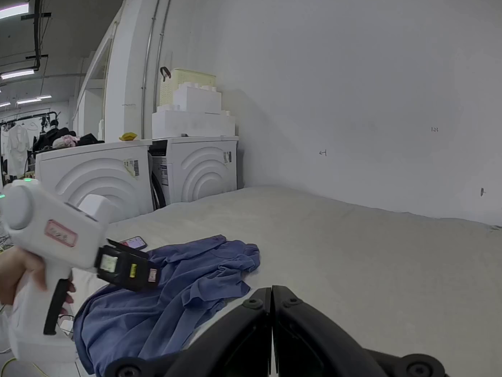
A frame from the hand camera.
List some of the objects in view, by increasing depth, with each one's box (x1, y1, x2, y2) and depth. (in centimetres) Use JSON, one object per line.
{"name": "smartphone", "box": [120, 236, 147, 250], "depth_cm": 54.9}
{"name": "white foam box", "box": [151, 110, 235, 140], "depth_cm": 94.0}
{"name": "white foam box", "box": [173, 83, 221, 114], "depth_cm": 103.2}
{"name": "white washing machine", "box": [149, 136, 238, 205], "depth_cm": 105.8}
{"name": "yellow plastic bin", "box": [157, 68, 216, 106], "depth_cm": 111.4}

